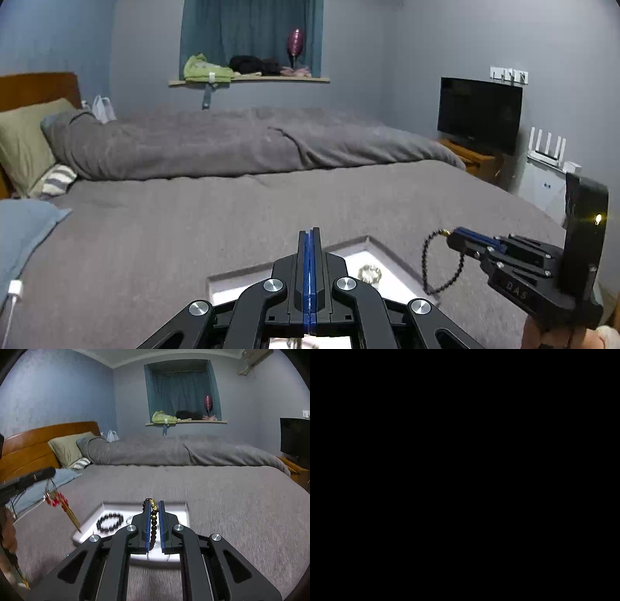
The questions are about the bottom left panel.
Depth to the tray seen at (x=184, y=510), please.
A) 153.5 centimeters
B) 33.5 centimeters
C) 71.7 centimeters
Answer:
B
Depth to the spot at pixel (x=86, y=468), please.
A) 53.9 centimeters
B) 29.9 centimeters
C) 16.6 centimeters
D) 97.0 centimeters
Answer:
D
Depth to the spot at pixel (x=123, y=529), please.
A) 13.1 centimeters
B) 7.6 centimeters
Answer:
B
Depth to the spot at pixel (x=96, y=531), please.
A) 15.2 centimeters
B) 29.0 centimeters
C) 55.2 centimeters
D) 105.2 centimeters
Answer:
B
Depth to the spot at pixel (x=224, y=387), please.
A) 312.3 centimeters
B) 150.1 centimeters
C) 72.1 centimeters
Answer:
B
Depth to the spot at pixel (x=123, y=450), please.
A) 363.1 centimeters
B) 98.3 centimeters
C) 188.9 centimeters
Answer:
B
